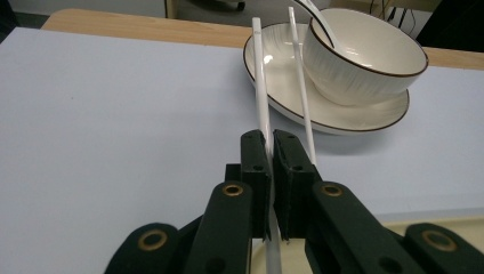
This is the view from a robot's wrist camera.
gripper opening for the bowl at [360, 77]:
10 centimetres
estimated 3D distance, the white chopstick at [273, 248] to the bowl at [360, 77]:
17 centimetres
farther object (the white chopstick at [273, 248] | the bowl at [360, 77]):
the bowl
